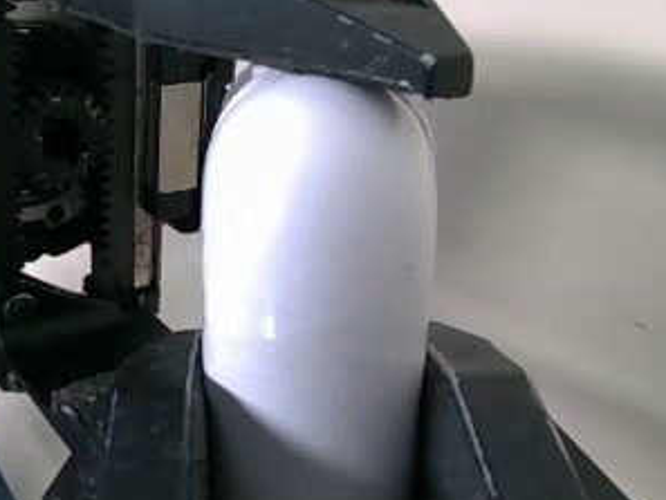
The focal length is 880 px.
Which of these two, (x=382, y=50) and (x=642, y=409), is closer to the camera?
(x=382, y=50)

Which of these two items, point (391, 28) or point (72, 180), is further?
point (72, 180)

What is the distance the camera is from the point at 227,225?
77mm

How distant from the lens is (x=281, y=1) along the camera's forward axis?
8.0 cm

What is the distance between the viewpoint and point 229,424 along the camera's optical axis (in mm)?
78

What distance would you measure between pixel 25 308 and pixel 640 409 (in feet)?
0.412

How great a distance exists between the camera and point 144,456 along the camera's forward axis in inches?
2.69

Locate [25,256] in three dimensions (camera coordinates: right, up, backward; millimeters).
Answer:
(-50, -1, -138)

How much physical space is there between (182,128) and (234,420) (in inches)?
3.13

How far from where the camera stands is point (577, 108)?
0.219 meters

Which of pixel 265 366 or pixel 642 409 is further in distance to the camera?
pixel 642 409

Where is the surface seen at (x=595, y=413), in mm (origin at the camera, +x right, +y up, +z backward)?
(55, -35, -194)

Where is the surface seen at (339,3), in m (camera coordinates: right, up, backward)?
(0.000, 0.022, -0.081)

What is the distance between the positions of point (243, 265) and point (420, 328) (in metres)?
0.017

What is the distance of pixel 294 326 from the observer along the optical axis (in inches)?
2.95

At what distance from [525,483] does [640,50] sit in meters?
0.168

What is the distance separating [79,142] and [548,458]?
9.8 centimetres

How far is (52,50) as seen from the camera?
0.435 ft

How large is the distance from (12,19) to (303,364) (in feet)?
0.265

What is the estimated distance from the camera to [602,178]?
210 millimetres

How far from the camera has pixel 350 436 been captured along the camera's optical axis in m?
0.077
